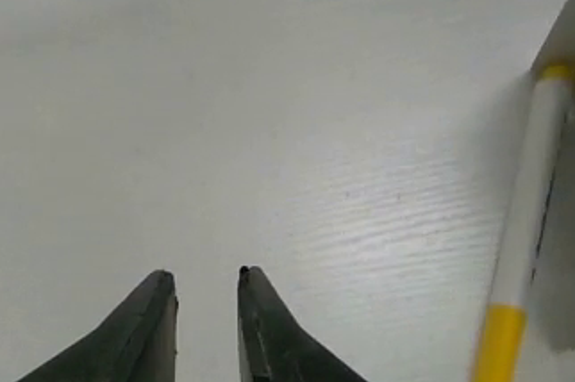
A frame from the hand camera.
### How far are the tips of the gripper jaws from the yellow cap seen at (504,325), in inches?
Approx. 5.4 in.

